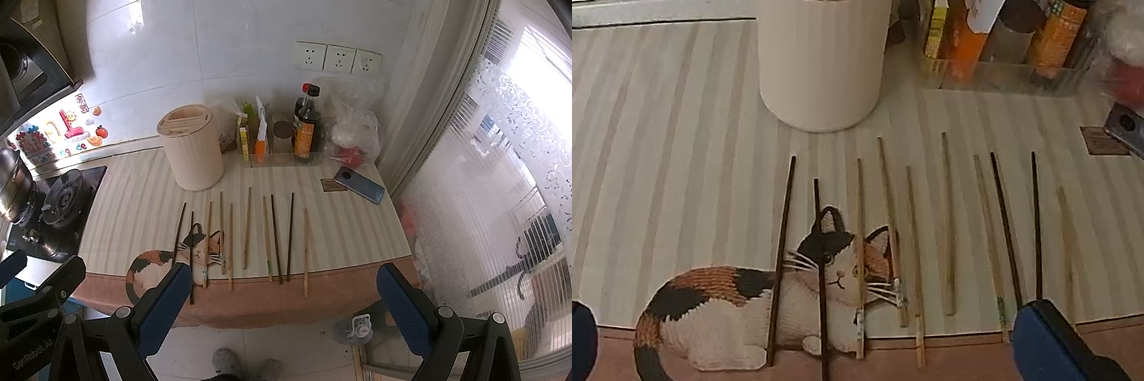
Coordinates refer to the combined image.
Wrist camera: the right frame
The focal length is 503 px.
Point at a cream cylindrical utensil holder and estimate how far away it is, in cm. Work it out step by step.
Position in the image: (824, 34)
Opposite edges: (756, 33), (889, 27)
Size in the image = √((889 − 756)² + (33 − 27)²) = 133 px
Physical size ≈ 13.8 cm
Distance from the camera = focal length × physical size ÷ size in the image = 503 × 13.8 ÷ 133 = 52.2 cm
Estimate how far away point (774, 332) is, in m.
0.462
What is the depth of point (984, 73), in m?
0.619
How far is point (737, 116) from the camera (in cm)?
61.6
